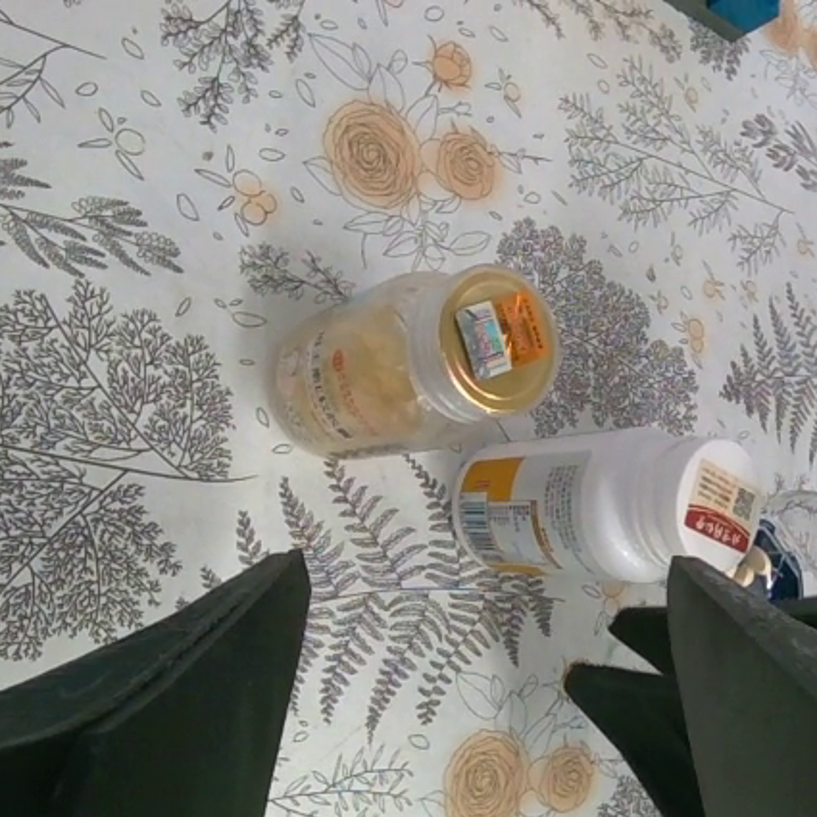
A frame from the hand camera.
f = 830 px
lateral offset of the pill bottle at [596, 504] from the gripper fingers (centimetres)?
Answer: Probably 3.2cm right.
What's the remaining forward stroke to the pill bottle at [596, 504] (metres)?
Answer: I'd say 0.068m.
